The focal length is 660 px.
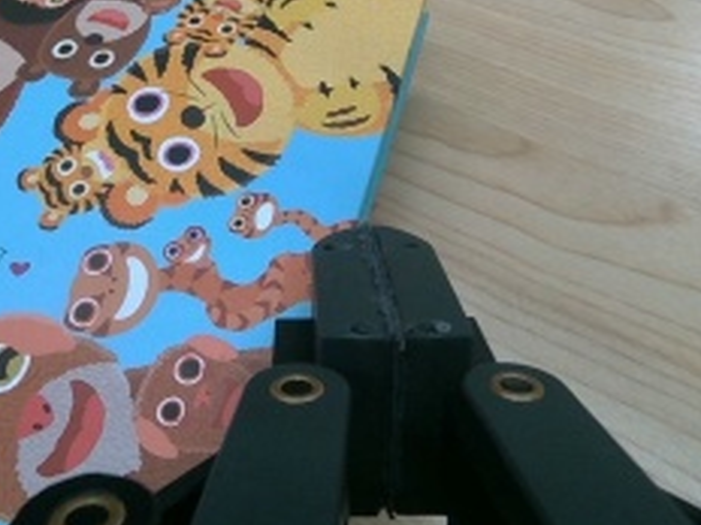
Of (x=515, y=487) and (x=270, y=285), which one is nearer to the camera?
(x=515, y=487)

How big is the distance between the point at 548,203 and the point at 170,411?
9.5 centimetres

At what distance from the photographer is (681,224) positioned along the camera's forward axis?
143 millimetres

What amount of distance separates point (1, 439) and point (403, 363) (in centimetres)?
5.9

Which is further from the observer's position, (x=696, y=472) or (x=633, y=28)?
(x=633, y=28)

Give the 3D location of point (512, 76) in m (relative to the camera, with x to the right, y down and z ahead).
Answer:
(0.040, -0.047, 0.166)

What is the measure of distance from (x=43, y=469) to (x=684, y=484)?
0.105m

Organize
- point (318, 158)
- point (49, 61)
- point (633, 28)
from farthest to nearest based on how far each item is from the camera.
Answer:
point (633, 28) > point (49, 61) > point (318, 158)

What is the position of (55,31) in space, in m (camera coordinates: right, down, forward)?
(-0.073, -0.057, 0.156)

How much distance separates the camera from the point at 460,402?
0.072 meters

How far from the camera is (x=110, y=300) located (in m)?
0.103

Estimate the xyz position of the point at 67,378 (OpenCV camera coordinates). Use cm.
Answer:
(-4.2, 1.7, 9.5)

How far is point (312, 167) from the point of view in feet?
0.400

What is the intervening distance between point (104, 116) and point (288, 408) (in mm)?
94

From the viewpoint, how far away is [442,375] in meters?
0.076

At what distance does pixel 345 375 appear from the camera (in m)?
0.075

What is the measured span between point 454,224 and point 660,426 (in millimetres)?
56

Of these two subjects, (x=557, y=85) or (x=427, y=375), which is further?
(x=557, y=85)

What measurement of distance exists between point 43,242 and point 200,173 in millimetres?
30

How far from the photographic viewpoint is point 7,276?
10.7 cm

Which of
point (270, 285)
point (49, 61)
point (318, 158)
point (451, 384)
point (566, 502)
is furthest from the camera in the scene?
point (49, 61)

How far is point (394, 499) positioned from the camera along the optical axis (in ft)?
0.259

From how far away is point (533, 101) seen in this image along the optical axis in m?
0.162
